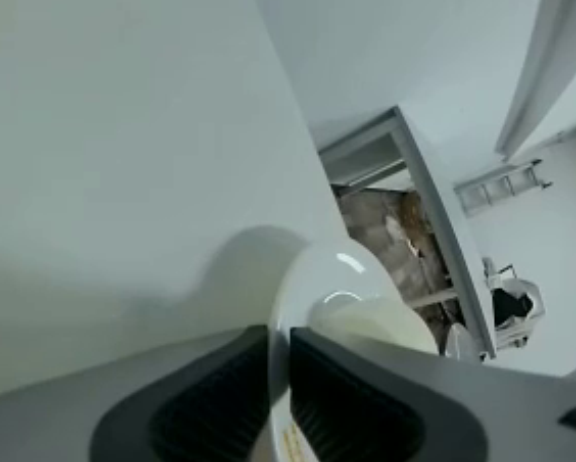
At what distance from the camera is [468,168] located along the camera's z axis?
11.650ft

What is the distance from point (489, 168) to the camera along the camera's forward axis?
12.768 feet

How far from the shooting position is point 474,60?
34.97 inches

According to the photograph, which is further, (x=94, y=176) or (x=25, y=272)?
(x=94, y=176)

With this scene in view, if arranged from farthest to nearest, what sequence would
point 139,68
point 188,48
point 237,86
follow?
point 237,86 → point 188,48 → point 139,68

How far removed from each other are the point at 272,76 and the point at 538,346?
17.259 feet

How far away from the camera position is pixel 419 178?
1.090 m

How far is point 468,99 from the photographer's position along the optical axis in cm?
124.4

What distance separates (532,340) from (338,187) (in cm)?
397.5

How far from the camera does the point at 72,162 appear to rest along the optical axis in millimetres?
94

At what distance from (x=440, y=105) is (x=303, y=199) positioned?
1302mm

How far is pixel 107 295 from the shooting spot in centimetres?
9.4

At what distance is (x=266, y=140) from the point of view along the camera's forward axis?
20.9cm

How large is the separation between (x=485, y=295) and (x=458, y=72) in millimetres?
917

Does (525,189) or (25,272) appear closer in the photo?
(25,272)

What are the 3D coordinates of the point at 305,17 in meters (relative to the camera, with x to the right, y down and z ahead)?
(0.037, -0.412, 0.512)

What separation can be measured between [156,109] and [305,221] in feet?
0.403

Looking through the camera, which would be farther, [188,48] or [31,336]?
[188,48]

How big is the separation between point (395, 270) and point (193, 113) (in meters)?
2.708

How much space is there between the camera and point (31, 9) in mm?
85

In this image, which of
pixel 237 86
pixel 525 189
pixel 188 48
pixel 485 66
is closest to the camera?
pixel 188 48

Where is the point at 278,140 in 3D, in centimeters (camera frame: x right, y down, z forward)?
(-0.7, -6.8, 22.3)

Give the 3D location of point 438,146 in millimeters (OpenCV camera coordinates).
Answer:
(1039, -560, 1954)
